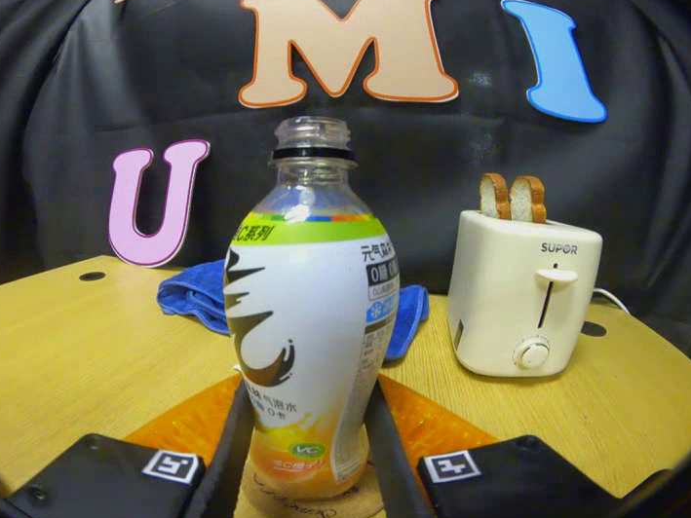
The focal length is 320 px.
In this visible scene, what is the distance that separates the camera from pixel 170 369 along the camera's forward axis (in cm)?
23.0

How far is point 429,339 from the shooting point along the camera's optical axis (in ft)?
1.101

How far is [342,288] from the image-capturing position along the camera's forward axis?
0.267ft

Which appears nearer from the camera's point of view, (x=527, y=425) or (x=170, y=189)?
(x=527, y=425)

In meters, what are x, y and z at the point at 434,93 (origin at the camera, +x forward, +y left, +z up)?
(0.374, -0.133, 0.264)

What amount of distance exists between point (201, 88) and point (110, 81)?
0.337 meters

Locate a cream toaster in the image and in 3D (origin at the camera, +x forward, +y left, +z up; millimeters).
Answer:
[524,292], at (216, -142, -31)

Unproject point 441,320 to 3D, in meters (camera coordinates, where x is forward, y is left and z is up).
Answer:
(0.385, -0.125, -0.091)

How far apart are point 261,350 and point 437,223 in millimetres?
397

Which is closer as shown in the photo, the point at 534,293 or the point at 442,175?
the point at 534,293

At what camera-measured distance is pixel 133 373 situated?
209 mm

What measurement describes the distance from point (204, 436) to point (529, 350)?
0.237m

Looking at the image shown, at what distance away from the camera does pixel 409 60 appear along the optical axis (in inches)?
14.25

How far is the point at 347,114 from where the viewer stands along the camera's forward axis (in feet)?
1.346

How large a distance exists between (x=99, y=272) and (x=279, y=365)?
61.2cm

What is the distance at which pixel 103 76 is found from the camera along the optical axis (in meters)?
0.463

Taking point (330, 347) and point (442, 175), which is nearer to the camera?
point (330, 347)

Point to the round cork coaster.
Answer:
(314, 505)

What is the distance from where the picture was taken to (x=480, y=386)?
0.238m

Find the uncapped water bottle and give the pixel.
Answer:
[314, 309]
